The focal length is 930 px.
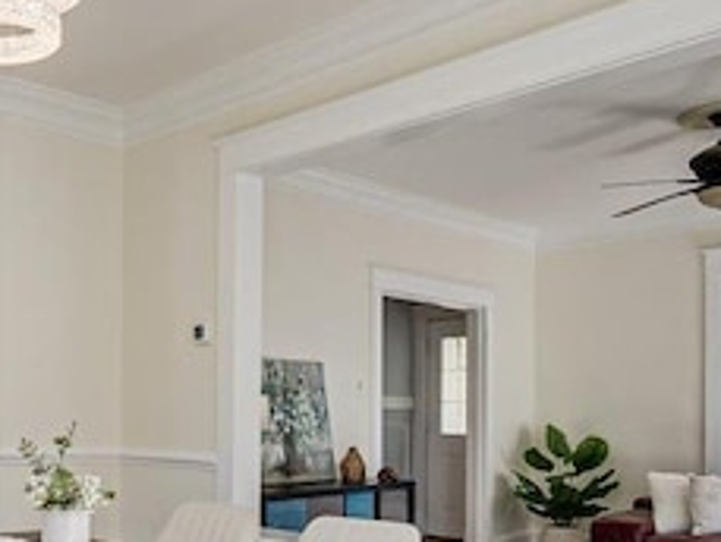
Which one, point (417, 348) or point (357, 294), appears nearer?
point (357, 294)

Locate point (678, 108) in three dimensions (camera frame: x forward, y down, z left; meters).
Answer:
(5.34, -0.76, -1.49)

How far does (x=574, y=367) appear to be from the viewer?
27.3ft

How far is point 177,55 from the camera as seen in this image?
422cm

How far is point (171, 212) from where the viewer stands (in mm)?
4674

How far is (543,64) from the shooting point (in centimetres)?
347

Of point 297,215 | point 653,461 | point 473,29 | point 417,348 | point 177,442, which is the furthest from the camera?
point 417,348

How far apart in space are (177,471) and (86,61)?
197 centimetres

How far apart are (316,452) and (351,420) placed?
464 mm

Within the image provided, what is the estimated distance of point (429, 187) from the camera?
6844 millimetres

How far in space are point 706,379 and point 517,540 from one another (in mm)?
1883

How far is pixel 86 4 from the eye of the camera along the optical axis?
12.0ft

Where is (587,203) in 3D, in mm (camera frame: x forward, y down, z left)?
(7410, -430, -1524)

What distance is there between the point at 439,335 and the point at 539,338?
974mm

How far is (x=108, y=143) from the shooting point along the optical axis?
487 cm

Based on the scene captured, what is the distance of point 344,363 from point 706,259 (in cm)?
293

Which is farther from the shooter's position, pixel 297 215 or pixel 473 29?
pixel 297 215

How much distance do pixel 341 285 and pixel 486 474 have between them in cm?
222

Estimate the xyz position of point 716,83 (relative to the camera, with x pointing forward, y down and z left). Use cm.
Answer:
(498, -81, -154)

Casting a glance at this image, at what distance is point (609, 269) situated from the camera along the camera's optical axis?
8291 millimetres

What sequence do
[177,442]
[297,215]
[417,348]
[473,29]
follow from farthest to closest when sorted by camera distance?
1. [417,348]
2. [297,215]
3. [177,442]
4. [473,29]

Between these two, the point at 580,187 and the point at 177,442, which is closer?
the point at 177,442

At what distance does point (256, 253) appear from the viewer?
14.5 ft
